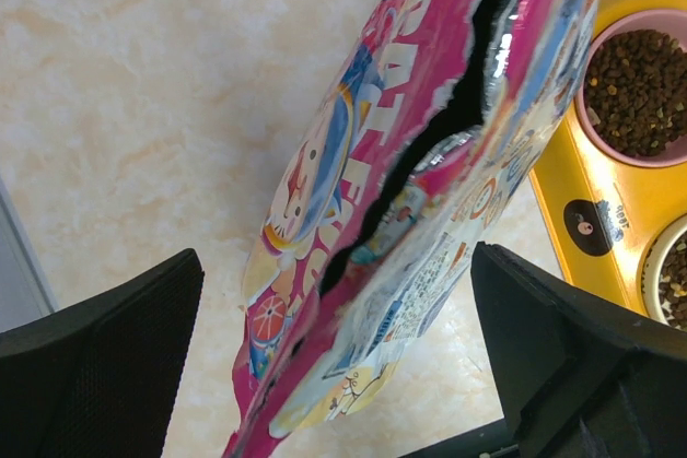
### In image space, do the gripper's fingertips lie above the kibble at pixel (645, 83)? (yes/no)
No

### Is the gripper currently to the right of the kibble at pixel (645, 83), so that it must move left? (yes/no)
No

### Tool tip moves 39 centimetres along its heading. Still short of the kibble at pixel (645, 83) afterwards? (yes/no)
No

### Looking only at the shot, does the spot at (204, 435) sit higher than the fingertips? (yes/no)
No

